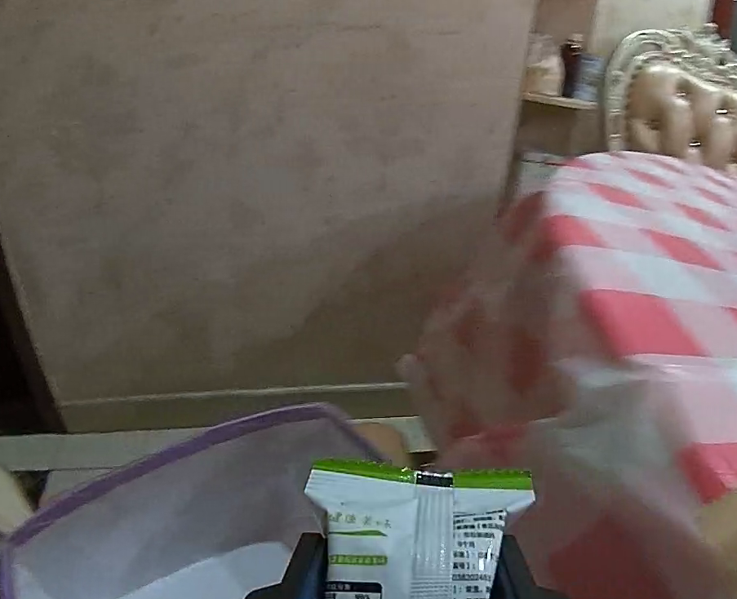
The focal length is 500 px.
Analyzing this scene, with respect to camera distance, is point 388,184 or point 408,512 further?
point 388,184

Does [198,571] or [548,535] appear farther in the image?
[198,571]

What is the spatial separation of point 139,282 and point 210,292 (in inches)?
5.91

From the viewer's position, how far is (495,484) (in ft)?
0.351

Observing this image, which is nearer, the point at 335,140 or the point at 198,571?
the point at 198,571

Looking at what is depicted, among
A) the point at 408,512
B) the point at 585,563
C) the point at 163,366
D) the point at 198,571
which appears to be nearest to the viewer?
the point at 408,512

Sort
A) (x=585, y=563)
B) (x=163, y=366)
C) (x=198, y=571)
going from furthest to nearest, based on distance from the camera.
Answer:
1. (x=163, y=366)
2. (x=198, y=571)
3. (x=585, y=563)

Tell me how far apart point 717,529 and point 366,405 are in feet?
3.497

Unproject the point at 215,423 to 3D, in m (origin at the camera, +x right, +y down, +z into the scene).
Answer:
(-0.365, 0.278, 1.121)

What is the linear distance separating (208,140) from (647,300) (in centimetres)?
80.1

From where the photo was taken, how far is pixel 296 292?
1016mm

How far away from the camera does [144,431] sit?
1111 mm

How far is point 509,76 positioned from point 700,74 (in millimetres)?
630

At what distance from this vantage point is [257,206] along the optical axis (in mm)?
920

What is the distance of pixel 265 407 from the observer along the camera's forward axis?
3.673 feet

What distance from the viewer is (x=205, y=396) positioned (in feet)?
3.579

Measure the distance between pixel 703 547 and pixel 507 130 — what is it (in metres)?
0.889

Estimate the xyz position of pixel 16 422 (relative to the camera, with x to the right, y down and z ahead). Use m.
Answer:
(-0.948, 0.264, 1.077)

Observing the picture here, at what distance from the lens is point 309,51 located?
798 mm

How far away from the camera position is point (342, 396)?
1.142 metres

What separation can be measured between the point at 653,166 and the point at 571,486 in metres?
0.581

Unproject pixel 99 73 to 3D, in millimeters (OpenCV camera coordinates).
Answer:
(-479, -434, 749)

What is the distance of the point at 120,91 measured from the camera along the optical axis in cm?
77.3
